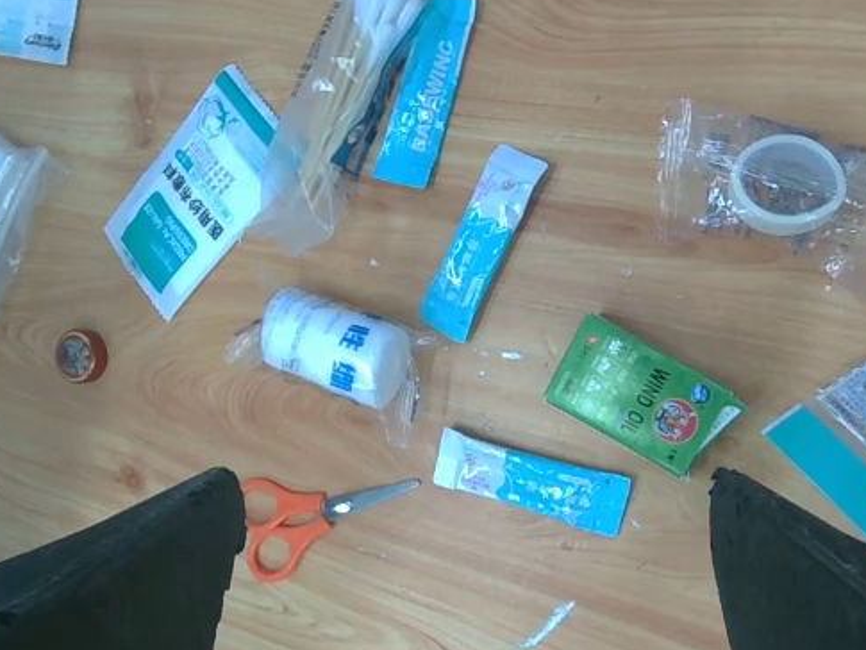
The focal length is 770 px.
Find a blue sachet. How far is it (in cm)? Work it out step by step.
Position in the image: (536, 481)
Endpoints: (437, 457), (625, 508)
Apparent size = sqrt((625 - 437)^2 + (508 - 457)^2) = 195 px
Physical size: about 7.6 cm
Distance = focal length * physical size / apparent size = 770 * 7.6 / 195 = 30.0 cm
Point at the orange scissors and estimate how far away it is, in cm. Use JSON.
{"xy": [304, 513], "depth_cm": 33.1}
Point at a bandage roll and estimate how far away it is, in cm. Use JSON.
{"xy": [327, 350], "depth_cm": 28.8}
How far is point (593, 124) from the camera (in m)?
0.282
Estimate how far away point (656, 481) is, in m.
0.281
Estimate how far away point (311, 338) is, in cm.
29.0
